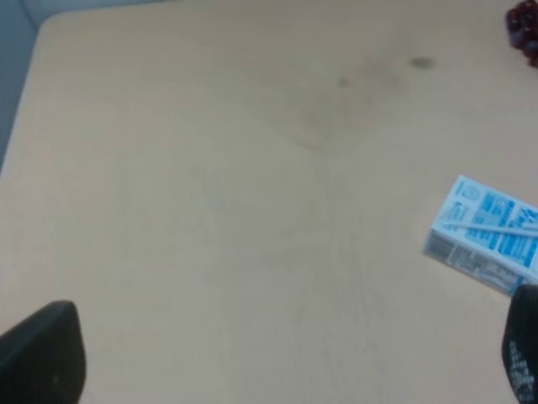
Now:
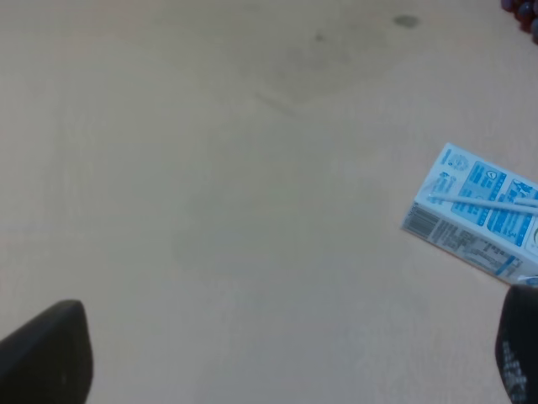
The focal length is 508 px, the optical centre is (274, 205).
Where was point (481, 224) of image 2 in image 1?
[492, 248]
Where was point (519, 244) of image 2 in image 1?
[527, 265]
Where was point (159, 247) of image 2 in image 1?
[208, 274]
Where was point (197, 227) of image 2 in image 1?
[240, 255]
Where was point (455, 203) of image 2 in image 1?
[468, 229]
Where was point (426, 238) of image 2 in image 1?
[445, 261]
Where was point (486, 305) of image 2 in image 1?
[501, 321]
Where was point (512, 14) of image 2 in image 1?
[520, 51]
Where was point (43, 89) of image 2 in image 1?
[105, 138]
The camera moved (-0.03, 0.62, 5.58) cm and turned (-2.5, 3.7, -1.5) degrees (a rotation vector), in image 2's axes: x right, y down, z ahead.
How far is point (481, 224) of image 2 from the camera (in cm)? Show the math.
Match in image 1: (492, 248)
Lens distortion: small
With the camera's turn undone = (492, 248) rotated by (2.5, -3.7, 1.5) degrees = (453, 230)
Parallax in x = 453 - 481 = -28 px
Pixels from centre = 453 - 274 = 179 px
Depth = (focal length × move right - pixels from centre × move ahead) / parallax = (508 × (-0.03) - 179 × 5.58) / (-28) = (-15.24 - 998.82) / (-28) = -1014.06 / (-28) = 36.2 cm
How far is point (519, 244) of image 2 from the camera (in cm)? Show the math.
Match in image 1: (527, 265)
Lens distortion: small
With the camera's turn undone = (527, 265) rotated by (2.5, -3.7, 1.5) degrees = (485, 247)
Parallax in x = 485 - 519 = -34 px
Pixels from centre = 485 - 274 = 211 px
Depth = (focal length × move right - pixels from centre × move ahead) / parallax = (508 × (-0.03) - 211 × 5.58) / (-34) = (-15.24 - 1177.38) / (-34) = -1192.62 / (-34) = 35.1 cm
